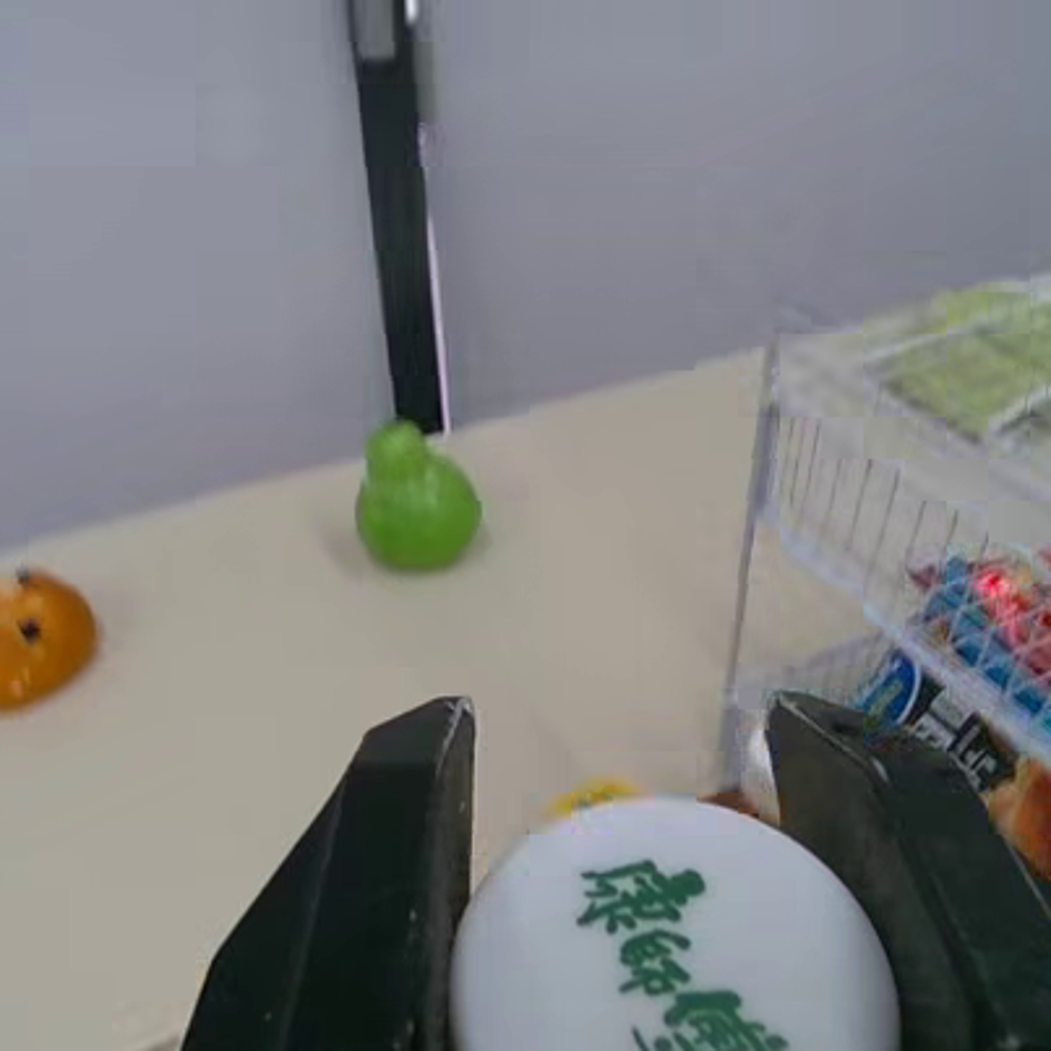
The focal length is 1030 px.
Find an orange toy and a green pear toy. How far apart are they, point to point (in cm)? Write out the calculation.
Orange toy: at (16, 640), depth ≈ 52.5 cm
Green pear toy: at (415, 502), depth ≈ 59.1 cm
Gap in the image plane ≈ 21.3 cm
Depth gap = 59.1 − 52.5 = 6.6 cm
Distance = √(gap in the image plane² + depth gap²) = √(21.3² + 6.6²) = 22.3 cm
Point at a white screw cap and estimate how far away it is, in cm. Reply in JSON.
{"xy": [676, 1015], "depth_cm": 6.7}
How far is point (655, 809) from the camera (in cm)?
8.1
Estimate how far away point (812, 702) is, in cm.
9.4
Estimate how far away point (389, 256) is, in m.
0.830
